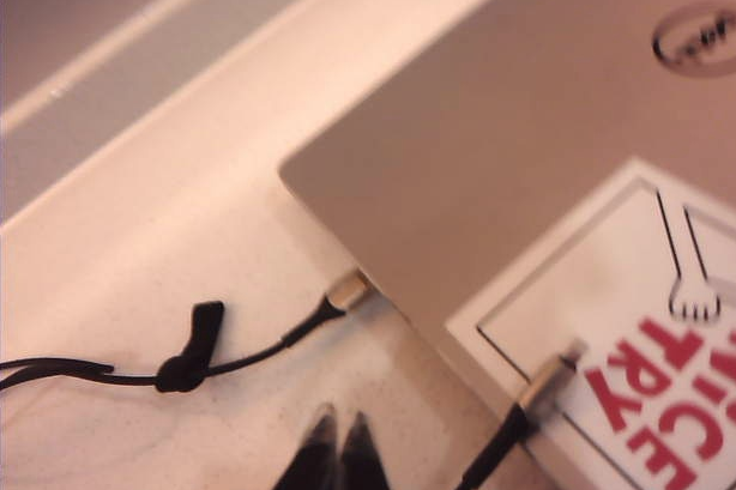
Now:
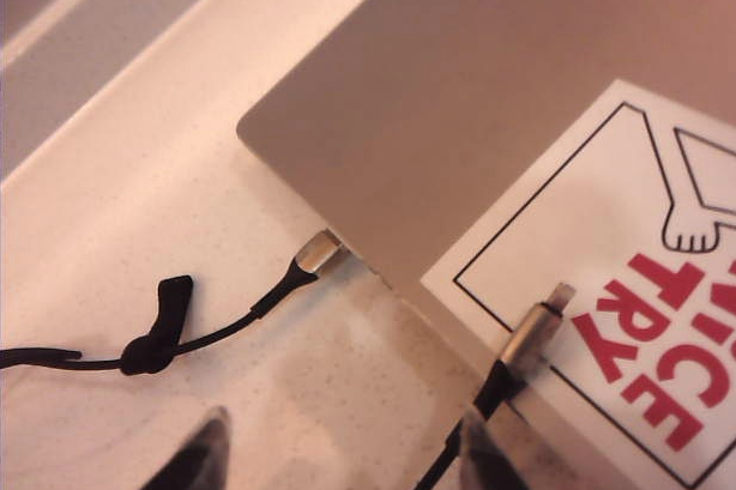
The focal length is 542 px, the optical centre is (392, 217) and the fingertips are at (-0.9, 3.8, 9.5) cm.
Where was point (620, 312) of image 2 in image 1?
[627, 369]
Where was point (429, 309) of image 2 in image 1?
[453, 353]
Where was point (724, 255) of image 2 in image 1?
[724, 325]
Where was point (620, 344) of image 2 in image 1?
[626, 398]
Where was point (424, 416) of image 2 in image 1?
[439, 451]
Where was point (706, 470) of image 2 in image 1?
out of view
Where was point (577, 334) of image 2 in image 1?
[588, 386]
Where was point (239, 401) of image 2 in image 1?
[263, 425]
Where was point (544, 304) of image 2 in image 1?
[561, 358]
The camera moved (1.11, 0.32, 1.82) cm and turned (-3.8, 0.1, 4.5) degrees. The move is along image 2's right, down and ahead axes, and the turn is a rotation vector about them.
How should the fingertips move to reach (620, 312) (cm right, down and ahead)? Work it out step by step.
In image 1: (627, 369)
Lens distortion: small, but there's too little parallax to triangulate reliably
Estimated depth ≈ 13.9 cm
Right of the camera = (x - centre x) * depth / focal length = (620 - 392) * 13.9 / 542 = 5.8 cm
Down from the camera = (y - centre y) * depth / focal length = (312 - 217) * 13.9 / 542 = 2.4 cm
From the fingertips = (right, down, depth) - fingertips = (5.8, 2.4, 13.9) - (-0.9, 3.8, 9.5) = (6.7, -1.4, 4.4) cm
Would the fingertips close on that exact spot? no
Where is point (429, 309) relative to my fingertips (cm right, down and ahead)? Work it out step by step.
In image 1: (453, 353)
Lens distortion: small
With the camera's turn undone = (453, 353) rotated by (3.8, -0.1, -4.5) degrees = (460, 310)
Disparity in x = 460 - 429 = 31 px
Pixels from centre = 460 - 392 = 68 px
Depth = (focal length * move right - pixels from centre * move ahead) / disparity = (542 * 1.11 - 68 * 1.82) / 31 = (601.62 - 123.76) / 31 = 477.86 / 31 = 15.4 cm
Right of the camera = (x - centre x) * depth / focal length = (429 - 392) * 15.4 / 542 = 1.1 cm
Down from the camera = (y - centre y) * depth / focal length = (309 - 217) * 15.4 / 542 = 2.6 cm
From the fingertips = (right, down, depth) - fingertips = (1.1, 2.6, 15.4) - (-0.9, 3.8, 9.5) = (2.0, -1.2, 5.9) cm
Would the fingertips close on that exact spot? no
